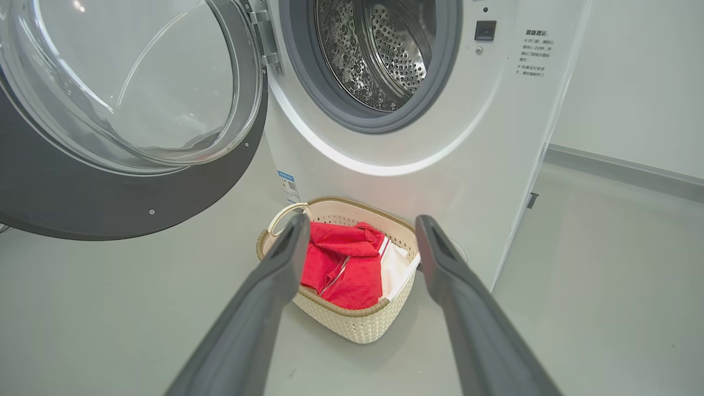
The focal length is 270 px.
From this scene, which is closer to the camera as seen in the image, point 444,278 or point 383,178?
point 444,278

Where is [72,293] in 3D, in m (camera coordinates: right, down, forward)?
(-0.698, 0.235, 0.633)

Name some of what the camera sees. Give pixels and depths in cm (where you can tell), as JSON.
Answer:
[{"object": "basket", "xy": [352, 322], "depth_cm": 42.3}, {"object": "clothes", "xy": [341, 264], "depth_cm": 55.1}, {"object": "white wall", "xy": [633, 81], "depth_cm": 68.6}, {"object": "bare steel drum", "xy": [379, 53]}]

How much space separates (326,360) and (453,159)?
406 millimetres

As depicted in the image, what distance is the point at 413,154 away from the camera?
48.0 centimetres

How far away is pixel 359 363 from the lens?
456 millimetres

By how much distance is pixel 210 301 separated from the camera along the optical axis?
58.8 cm

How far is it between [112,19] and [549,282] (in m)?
0.877

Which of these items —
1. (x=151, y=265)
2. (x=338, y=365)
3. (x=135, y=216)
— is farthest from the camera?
(x=151, y=265)

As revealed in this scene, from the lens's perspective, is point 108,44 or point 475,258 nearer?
point 108,44

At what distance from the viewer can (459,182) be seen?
43.6cm

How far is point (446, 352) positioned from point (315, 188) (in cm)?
45.0

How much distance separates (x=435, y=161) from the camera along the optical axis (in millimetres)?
443

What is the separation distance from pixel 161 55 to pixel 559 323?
816 millimetres

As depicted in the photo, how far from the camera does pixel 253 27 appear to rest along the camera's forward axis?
522mm

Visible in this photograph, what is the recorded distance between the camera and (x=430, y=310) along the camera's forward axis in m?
0.530

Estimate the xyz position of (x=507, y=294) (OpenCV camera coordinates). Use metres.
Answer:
(0.320, 0.198, 0.542)

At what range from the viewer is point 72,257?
74.3cm
